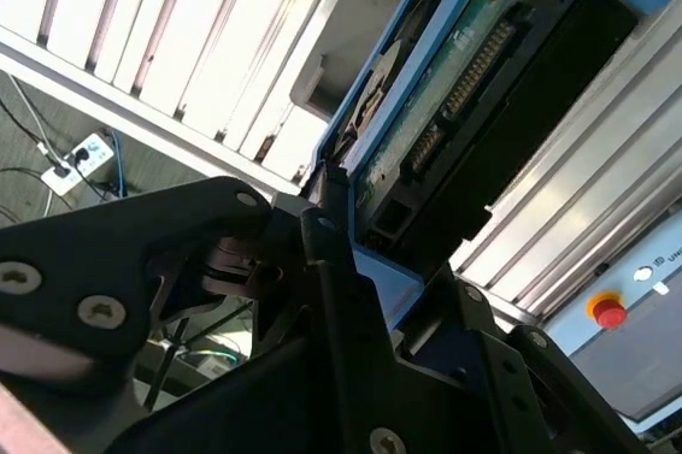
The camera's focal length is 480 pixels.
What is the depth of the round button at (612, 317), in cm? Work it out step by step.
Physical size ≈ 3.3 cm
Opposite edges: (597, 302), (621, 326)
Size in pixels = √((621 - 597)² + (326 - 302)²) = 34 px
Distance from the camera = focal length × physical size / size in pixels = 480 × 3.3 / 34 = 46.6 cm
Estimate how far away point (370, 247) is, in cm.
13.2
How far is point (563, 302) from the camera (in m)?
0.532
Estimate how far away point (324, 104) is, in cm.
38.3
